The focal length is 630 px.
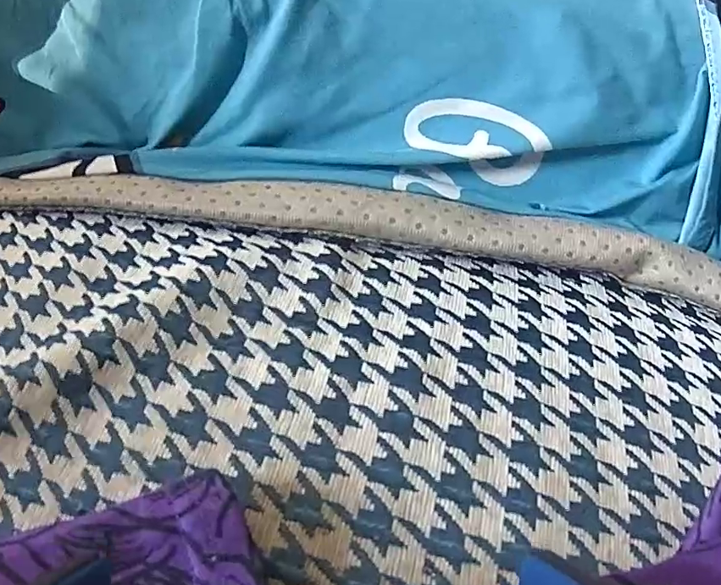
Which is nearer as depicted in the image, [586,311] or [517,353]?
[517,353]

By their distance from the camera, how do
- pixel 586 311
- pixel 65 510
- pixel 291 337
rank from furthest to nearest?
1. pixel 586 311
2. pixel 291 337
3. pixel 65 510

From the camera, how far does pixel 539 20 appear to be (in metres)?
0.300

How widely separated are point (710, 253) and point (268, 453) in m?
0.271

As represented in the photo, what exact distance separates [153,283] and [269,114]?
0.392 ft

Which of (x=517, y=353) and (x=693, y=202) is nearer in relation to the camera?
(x=517, y=353)

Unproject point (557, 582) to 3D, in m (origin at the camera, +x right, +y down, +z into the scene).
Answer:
(0.039, 0.054, 0.107)

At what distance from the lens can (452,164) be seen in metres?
0.332

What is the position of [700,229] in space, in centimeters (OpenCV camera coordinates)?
(18.7, -4.2, 31.3)

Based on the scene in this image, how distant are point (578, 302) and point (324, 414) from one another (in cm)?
14.7

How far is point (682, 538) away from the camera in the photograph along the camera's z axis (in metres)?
0.202

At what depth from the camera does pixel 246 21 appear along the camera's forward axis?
1.046ft

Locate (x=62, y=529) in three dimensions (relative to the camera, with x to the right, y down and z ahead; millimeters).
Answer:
(-91, 69, 166)

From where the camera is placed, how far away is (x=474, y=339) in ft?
0.892

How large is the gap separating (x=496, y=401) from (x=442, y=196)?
0.125m

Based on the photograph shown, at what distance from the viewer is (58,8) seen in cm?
32.4

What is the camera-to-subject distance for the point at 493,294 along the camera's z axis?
299 mm

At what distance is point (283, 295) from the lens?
0.281m

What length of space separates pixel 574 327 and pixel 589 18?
16.3 cm

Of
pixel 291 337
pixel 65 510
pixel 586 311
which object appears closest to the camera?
pixel 65 510

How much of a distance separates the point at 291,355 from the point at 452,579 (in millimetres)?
110

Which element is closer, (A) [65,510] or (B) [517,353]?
(A) [65,510]

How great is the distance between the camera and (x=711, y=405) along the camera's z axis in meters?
0.257
